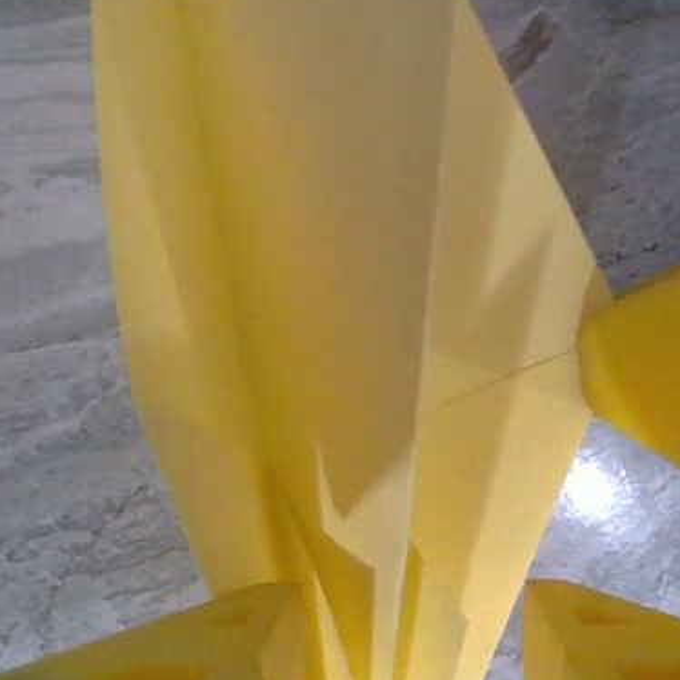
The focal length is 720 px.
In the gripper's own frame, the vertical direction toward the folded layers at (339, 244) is up.
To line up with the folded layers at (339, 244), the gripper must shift left.
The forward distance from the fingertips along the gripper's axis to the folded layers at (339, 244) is 4.7 centimeters.
